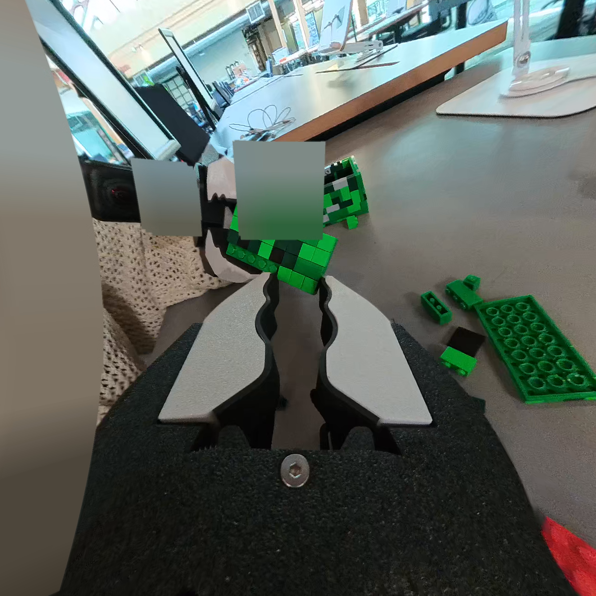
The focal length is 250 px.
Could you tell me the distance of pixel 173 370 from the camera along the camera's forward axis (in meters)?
0.075

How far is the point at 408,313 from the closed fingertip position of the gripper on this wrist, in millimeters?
101

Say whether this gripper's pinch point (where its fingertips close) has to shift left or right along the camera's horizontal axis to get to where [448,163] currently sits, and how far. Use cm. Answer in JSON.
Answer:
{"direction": "right", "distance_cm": 18.9}

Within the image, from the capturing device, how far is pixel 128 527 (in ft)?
0.138

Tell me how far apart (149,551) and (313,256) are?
0.115m

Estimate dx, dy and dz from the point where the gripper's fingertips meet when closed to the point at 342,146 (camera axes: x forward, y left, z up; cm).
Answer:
(36.5, -9.0, 29.8)

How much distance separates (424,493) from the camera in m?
0.046

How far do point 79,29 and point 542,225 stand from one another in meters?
0.832

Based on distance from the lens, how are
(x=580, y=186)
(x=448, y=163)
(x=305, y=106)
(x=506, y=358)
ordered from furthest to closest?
(x=305, y=106) > (x=448, y=163) > (x=580, y=186) > (x=506, y=358)

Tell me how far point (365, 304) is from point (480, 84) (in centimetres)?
58.1

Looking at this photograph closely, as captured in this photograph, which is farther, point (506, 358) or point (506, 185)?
point (506, 185)

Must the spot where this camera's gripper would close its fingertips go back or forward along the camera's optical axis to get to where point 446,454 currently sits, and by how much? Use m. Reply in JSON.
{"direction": "back", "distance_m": 0.087}

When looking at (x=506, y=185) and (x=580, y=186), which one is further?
(x=506, y=185)

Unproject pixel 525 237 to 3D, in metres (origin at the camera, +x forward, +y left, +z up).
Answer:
(0.198, -0.180, 0.048)

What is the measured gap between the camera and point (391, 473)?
0.049 m

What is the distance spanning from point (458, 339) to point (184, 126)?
3.812ft

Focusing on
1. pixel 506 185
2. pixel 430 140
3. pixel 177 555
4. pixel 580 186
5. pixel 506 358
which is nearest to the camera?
pixel 177 555

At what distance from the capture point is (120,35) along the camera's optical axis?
4256mm

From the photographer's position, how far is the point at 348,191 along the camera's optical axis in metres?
0.291

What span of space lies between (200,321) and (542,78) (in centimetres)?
56.4

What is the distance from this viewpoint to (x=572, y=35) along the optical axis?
1.341m

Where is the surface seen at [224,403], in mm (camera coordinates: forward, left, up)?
(65, 19, -27)

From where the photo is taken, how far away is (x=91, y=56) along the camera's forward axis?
0.472 meters

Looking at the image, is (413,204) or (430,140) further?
(430,140)

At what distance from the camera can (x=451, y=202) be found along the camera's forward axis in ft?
0.856

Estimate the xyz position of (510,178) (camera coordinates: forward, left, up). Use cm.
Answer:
(25.2, -21.3, 12.1)

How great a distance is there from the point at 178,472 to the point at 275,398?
3.3 cm
